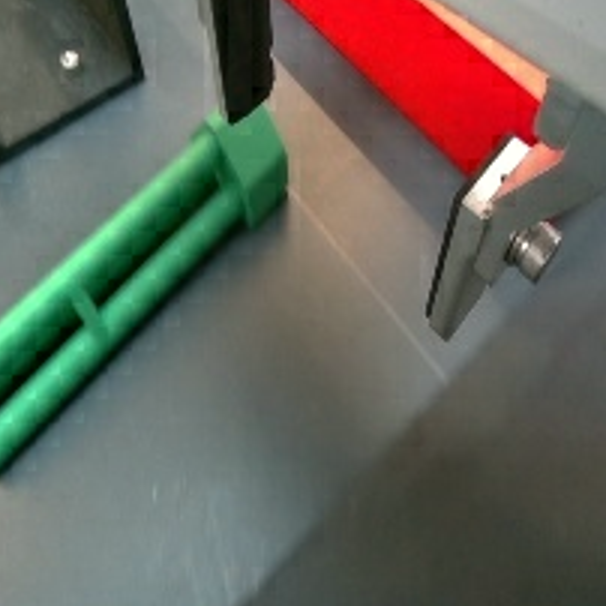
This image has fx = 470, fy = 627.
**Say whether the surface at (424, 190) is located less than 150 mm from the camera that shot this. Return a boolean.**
false

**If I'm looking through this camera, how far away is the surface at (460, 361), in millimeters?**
Estimated at 189 mm.

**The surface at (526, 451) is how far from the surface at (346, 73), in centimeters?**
Somewhere around 19.4 cm.

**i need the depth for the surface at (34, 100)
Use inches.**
Depth: 9.9 in.

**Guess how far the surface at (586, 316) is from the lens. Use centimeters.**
About 15.6 cm.

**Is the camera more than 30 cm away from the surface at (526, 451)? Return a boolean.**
false

